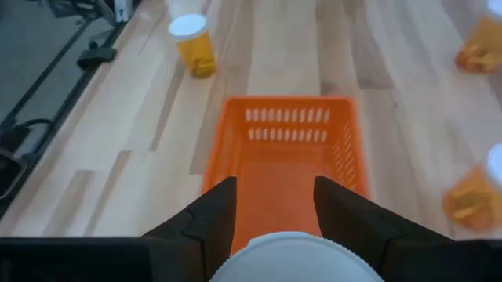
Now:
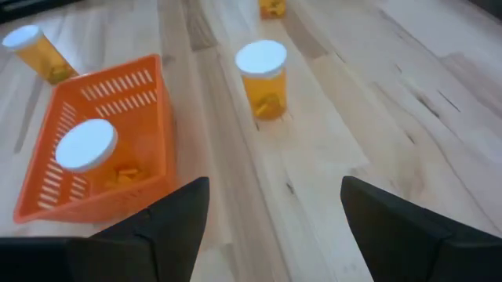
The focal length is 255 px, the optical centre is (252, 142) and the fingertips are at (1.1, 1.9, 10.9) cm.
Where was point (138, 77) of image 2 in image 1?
[315, 113]
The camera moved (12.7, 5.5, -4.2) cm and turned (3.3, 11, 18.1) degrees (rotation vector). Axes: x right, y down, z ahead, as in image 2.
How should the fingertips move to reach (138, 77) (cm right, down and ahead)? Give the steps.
Match in image 1: (315, 113)
Lens distortion: small
With the camera's turn undone = (315, 113) rotated by (-3.3, -11, -18.1) degrees = (256, 118)
Parallax in x = 256 - 138 = 118 px
Pixels from centre = 256 - 252 = 4 px
Depth = (focal length × move right - pixels from centre × move ahead) / parallax = (255 × 12.7 - 4 × (-4.2)) / 118 = (3238.5 - (-16.8)) / 118 = 3255.3 / 118 = 27.6 cm
Right of the camera ≈ -12.5 cm
Down from the camera ≈ -7.1 cm
Offset = (right, down, depth) - fingertips = (-12.5, -7.1, 27.6) - (1.1, 1.9, 10.9) = (-13.6, -9.0, 16.7) cm
Is that point where the fingertips would close? no
